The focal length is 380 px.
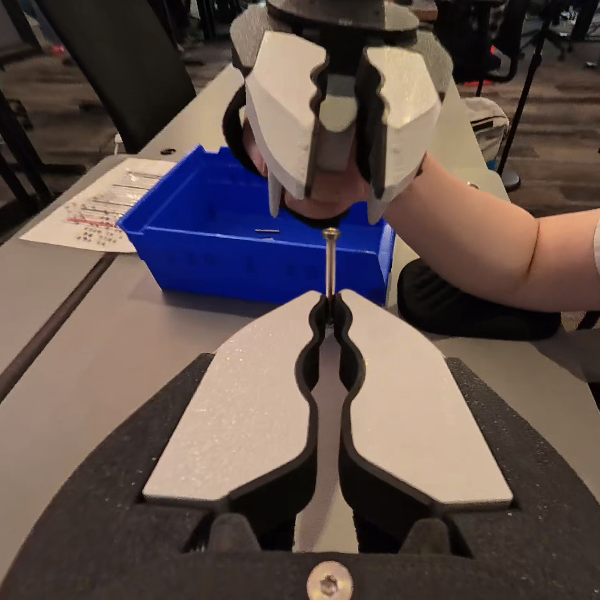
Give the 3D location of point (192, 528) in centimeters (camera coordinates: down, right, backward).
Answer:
(3.6, -1.6, -5.9)

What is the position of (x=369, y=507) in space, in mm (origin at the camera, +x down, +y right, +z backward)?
(39, 13, -70)

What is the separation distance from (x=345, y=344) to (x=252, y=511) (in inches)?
1.88

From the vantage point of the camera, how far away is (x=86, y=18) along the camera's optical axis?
1.06m

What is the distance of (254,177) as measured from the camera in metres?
0.58

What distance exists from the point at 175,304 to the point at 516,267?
1.271ft

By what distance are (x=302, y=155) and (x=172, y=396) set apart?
79mm

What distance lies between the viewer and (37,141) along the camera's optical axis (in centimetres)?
280.3

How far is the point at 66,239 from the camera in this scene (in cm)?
60.1

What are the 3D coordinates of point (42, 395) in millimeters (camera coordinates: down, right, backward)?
(96, -252, -399)

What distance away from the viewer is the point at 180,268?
0.46 meters

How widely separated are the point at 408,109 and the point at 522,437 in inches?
4.40

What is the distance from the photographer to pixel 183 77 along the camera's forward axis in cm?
138.5

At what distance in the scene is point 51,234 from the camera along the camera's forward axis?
614 millimetres

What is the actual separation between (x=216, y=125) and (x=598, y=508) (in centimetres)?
106.7

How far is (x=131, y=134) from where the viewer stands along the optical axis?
1.13m

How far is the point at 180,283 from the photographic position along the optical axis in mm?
482
